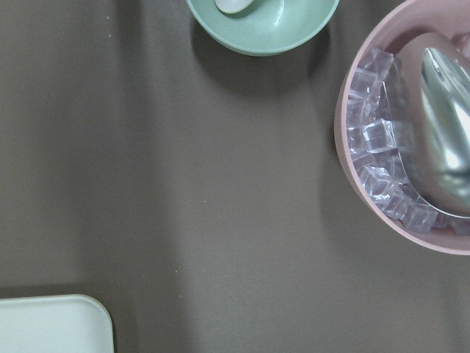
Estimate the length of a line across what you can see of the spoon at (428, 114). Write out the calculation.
True span ≈ 13.8 cm
Opposite edges: (428, 33), (428, 202)
Span in the image = 202 − 33 = 169 px
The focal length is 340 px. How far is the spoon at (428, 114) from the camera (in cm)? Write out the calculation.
Distance = focal length × true span / span in the image = 340 × 13.8 / 169 = 27.8 cm
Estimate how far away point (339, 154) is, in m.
0.28
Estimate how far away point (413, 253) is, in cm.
34.6
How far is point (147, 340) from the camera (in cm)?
33.7
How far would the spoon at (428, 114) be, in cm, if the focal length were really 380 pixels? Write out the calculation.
Distance = focal length × true span / span in the image = 380 × 13.8 / 169 = 31.0 cm
